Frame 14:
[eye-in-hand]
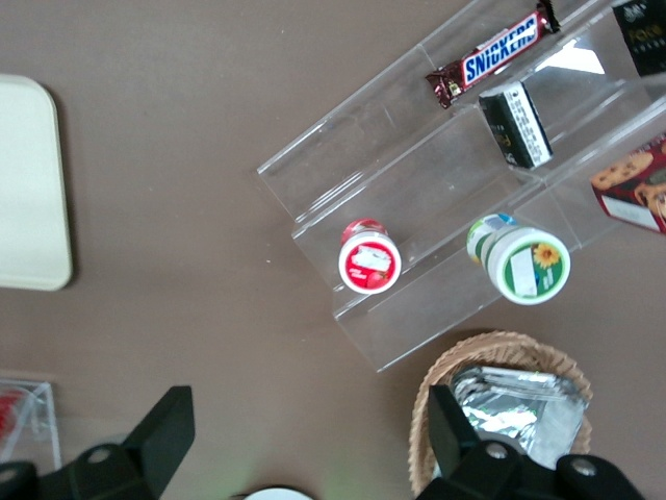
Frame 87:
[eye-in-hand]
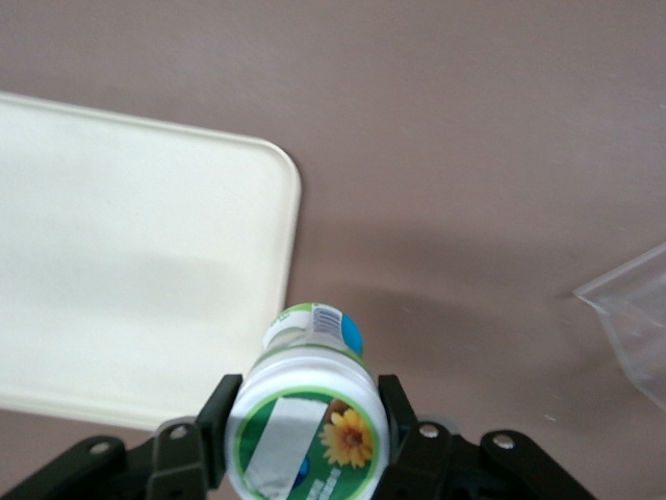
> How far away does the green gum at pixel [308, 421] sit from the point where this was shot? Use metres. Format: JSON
{"estimate_m": 0.126}
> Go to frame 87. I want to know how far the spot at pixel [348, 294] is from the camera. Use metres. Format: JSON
{"estimate_m": 0.342}
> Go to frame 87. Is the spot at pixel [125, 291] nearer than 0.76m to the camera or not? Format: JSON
{"estimate": true}
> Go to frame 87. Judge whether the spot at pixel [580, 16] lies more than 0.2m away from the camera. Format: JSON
{"estimate": true}
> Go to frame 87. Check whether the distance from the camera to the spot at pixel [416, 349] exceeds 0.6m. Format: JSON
{"estimate": false}
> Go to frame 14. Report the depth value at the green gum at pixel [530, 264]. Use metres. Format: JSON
{"estimate_m": 0.289}
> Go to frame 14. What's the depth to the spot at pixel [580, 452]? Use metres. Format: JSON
{"estimate_m": 0.541}
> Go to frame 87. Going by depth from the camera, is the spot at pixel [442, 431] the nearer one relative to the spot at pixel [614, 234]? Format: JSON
{"estimate": true}
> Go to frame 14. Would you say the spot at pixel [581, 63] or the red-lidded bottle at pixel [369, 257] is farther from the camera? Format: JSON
{"estimate": "spot at pixel [581, 63]"}
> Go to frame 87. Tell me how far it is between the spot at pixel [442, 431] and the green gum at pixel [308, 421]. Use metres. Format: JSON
{"estimate_m": 0.043}
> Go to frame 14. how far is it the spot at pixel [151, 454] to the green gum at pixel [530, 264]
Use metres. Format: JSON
{"estimate_m": 0.267}
